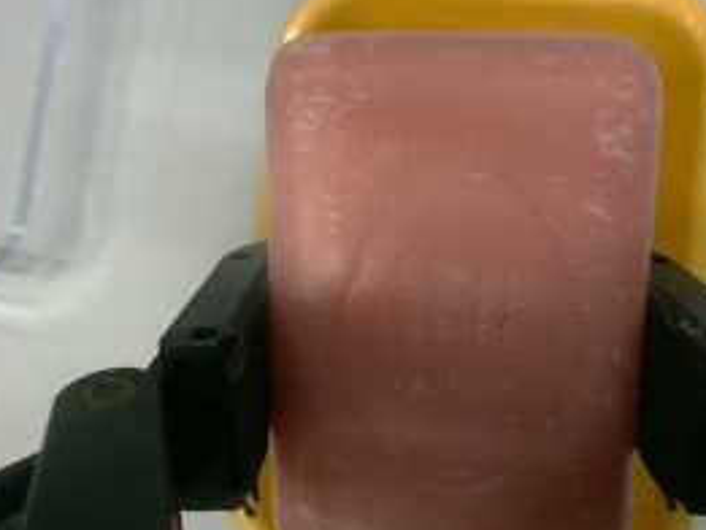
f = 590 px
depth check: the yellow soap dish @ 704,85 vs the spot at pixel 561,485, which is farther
yellow soap dish @ 704,85
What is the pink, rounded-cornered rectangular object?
It appears to be a bar of soap.
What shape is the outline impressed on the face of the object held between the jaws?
An oval
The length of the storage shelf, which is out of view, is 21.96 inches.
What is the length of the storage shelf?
21.96 inches
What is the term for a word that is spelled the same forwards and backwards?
A palindrome
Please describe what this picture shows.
The picture shows a pink bar of soap held between two black gripper jaws above a yellow container, with a clear plastic object on a pale surface to the left.
